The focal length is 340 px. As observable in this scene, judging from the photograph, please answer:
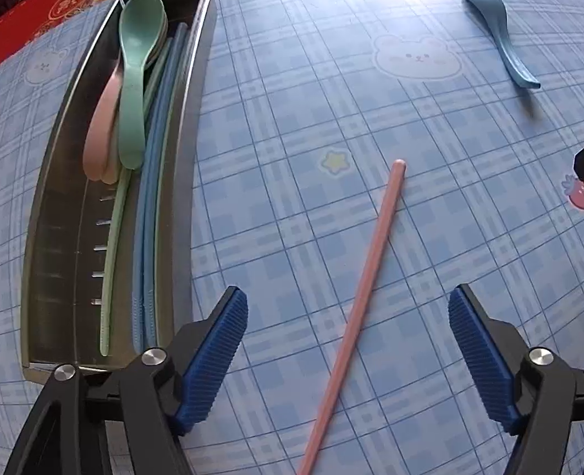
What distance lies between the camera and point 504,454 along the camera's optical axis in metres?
0.126

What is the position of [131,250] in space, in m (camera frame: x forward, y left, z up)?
(0.179, 0.092, -0.009)

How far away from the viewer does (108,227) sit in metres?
0.184

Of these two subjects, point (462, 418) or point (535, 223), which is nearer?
point (462, 418)

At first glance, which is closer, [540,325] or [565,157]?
[540,325]

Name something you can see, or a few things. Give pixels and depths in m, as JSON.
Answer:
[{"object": "pink spoon", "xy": [101, 131], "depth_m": 0.177}, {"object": "long metal tray", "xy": [56, 186], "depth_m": 0.164}, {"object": "pink chopstick", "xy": [342, 345], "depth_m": 0.154}, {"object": "green spoon", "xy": [137, 65], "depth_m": 0.188}]

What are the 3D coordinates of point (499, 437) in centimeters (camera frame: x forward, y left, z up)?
(13.0, -10.1, -10.9)

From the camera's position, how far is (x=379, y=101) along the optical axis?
0.194 m

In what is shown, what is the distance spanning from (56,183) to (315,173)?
0.155 m

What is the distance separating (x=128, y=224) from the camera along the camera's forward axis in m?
0.184

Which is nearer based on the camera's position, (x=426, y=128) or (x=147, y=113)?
(x=426, y=128)

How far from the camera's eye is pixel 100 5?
0.884 ft

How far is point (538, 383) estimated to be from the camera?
58 millimetres

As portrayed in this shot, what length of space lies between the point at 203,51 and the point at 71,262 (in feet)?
0.520

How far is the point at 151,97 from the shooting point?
0.208 metres

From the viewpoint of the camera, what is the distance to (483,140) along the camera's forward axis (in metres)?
0.180

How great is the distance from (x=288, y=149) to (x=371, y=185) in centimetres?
5.1

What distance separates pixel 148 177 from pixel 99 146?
39 mm
